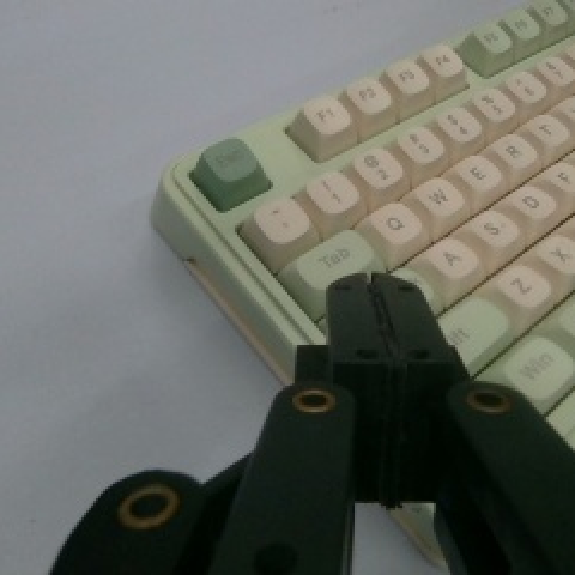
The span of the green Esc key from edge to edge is 19 mm.
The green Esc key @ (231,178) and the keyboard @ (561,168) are 110 mm apart.
